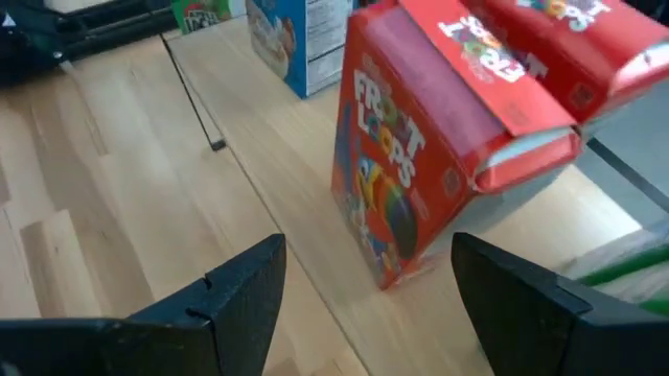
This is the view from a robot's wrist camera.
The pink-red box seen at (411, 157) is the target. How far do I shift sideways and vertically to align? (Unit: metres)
0.012 m to the right, then 0.027 m up

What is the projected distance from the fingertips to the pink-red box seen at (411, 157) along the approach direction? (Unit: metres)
About 0.011 m

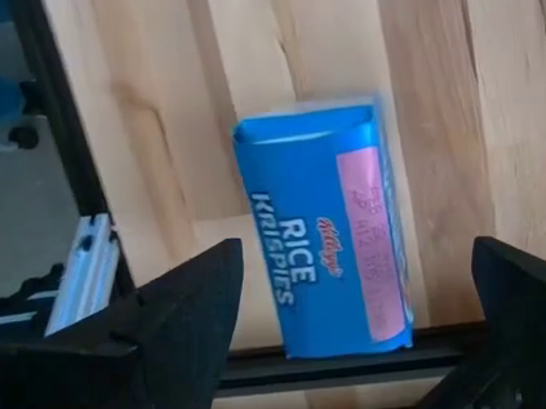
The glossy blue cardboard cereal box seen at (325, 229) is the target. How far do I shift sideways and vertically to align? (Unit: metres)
0.010 m to the left, then 0.005 m up

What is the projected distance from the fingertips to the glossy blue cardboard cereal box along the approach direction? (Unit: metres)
About 0.005 m

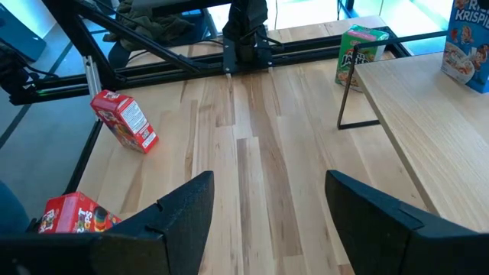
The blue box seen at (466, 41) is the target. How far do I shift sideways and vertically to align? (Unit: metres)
0.256 m to the right, then 0.060 m up

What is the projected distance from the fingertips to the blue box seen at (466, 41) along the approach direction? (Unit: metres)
About 0.228 m

